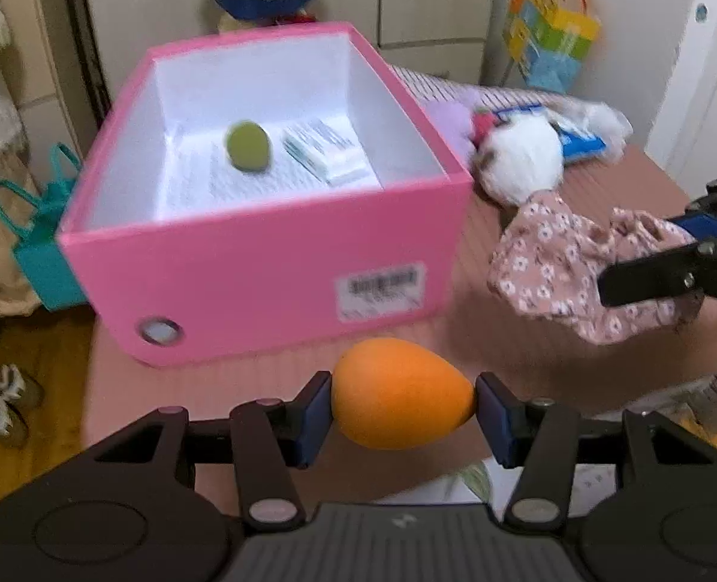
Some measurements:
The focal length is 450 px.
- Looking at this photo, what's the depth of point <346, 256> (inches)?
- 8.9in.
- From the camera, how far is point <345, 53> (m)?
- 0.410m.
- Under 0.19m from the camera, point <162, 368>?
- No.
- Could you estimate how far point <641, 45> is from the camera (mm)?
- 639mm.
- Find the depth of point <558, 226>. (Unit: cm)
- 17.7cm.
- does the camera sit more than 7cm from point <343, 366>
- Yes.
